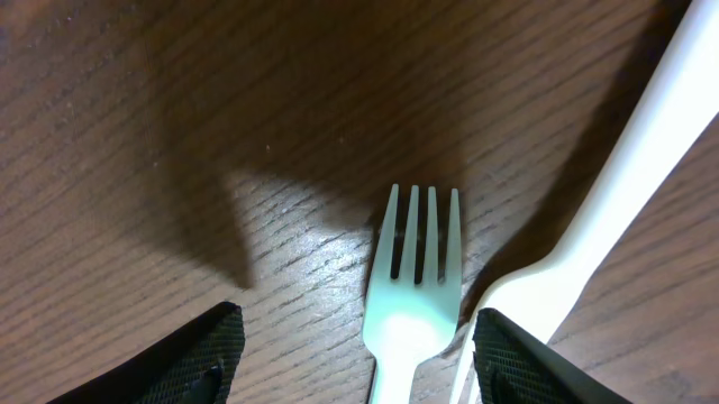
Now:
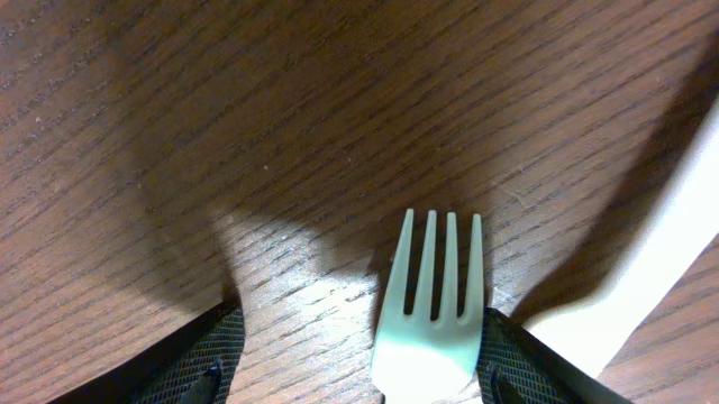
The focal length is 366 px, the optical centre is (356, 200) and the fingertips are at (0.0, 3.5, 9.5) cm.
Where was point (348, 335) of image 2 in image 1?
[342, 304]
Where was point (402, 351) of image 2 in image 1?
[390, 319]
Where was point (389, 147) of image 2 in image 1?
[376, 129]
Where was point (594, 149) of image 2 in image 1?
[555, 130]
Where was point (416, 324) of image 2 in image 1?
[401, 291]
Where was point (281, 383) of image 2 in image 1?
[281, 350]
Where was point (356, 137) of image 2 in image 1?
[347, 120]
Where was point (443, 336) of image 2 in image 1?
[426, 303]
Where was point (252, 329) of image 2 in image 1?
[255, 298]
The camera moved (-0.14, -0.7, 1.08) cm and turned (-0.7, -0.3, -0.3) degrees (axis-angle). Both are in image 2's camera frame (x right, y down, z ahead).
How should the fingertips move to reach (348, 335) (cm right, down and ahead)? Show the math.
Same point in image 1: (342, 304)
Lens distortion: small
With the camera's turn undone = (342, 304) rotated by (0.7, 0.3, 0.3) degrees = (343, 299)
Parallax in y = 299 - 335 = -36 px
Pixels from centre = 299 - 200 = 99 px
Depth = (focal length * move down - pixels from centre * move ahead) / parallax = (366 * (-0.7) - 99 * 1.08) / (-36) = (-256.2 - 106.92) / (-36) = -363.12 / (-36) = 10.1 cm
Right of the camera = (x - centre x) * depth / focal length = (348 - 356) * 10.1 / 366 = -0.2 cm
Down from the camera = (y - centre y) * depth / focal length = (335 - 200) * 10.1 / 366 = 3.7 cm
Offset = (right, down, depth) - fingertips = (-0.2, 3.7, 10.1) - (0.0, 3.5, 9.5) = (-0.2, 0.2, 0.6) cm
Between the fingers? yes
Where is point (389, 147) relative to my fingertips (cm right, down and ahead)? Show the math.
Same point in image 1: (376, 129)
Lens distortion: small
With the camera's turn undone = (376, 129) rotated by (0.7, 0.3, 0.3) degrees = (378, 124)
Parallax in y = 124 - 147 = -23 px
Pixels from centre = 124 - 200 = -76 px
Depth = (focal length * move down - pixels from centre * move ahead) / parallax = (366 * (-0.7) - (-76) * 1.08) / (-23) = (-256.2 - (-82.08)) / (-23) = -174.12 / (-23) = 7.6 cm
Right of the camera = (x - centre x) * depth / focal length = (389 - 356) * 7.6 / 366 = 0.7 cm
Down from the camera = (y - centre y) * depth / focal length = (147 - 200) * 7.6 / 366 = -1.1 cm
Offset = (right, down, depth) - fingertips = (0.7, -1.1, 7.6) - (0.0, 3.5, 9.5) = (0.7, -4.6, -1.9) cm
Between the fingers? no
